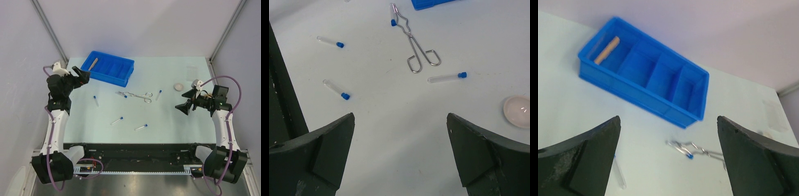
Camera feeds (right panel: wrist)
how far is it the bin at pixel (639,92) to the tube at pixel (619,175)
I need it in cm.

19.8

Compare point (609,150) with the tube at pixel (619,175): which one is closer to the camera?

point (609,150)

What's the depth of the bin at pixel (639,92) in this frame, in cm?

41.9

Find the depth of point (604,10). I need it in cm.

48.4

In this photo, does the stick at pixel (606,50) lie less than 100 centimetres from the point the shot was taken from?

Yep

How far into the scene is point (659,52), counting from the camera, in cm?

53.6

